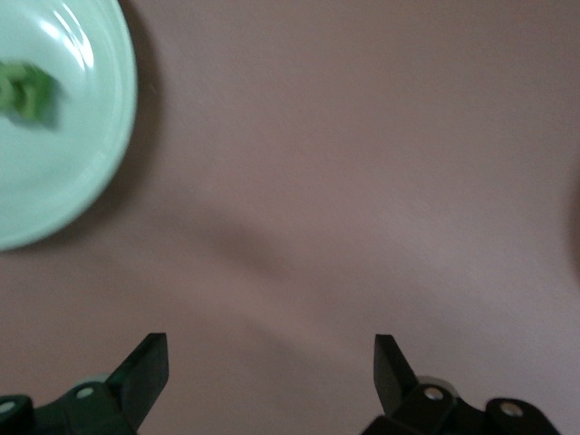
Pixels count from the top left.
> How far is the plate @ x=59, y=163 laterally from where the fingertips are?
[a] left 14 cm [b] right 14 cm
[a]
> How far must the end effector move forward until its tips are level with the plate @ x=59, y=163?
[a] 15 cm [b] 32 cm [c] 7 cm
[c]
